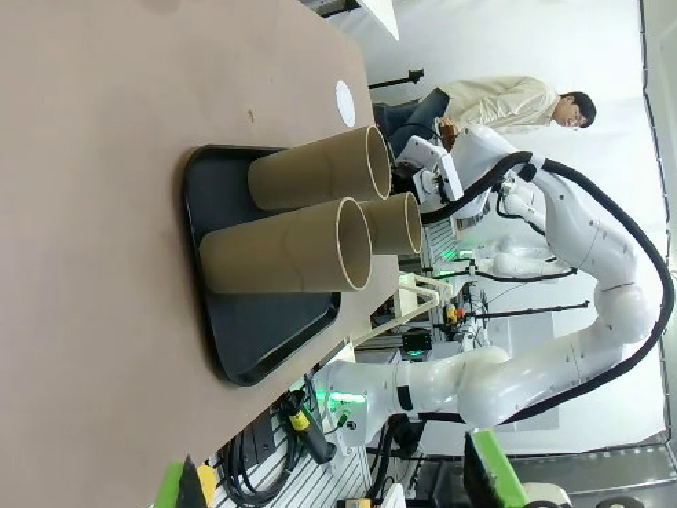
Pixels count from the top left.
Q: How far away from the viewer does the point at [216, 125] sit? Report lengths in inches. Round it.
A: 21 in
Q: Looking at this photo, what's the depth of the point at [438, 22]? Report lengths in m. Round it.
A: 2.74 m
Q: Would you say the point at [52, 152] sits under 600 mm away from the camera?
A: yep
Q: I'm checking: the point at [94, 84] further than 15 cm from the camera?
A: yep
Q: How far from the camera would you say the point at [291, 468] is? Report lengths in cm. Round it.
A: 87 cm
